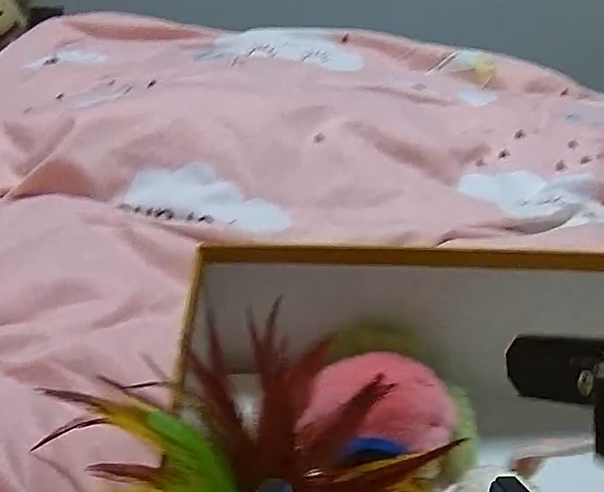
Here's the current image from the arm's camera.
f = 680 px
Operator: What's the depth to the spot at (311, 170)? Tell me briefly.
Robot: Roughly 60.4 cm.
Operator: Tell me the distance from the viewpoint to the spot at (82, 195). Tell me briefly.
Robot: The spot at (82, 195) sits about 53.6 cm away.
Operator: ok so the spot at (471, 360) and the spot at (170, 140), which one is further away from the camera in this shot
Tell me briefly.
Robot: Probably the spot at (170, 140).
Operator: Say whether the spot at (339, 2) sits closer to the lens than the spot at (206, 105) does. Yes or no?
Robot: No.
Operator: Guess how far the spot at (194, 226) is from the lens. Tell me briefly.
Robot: Somewhere near 51.9 cm.
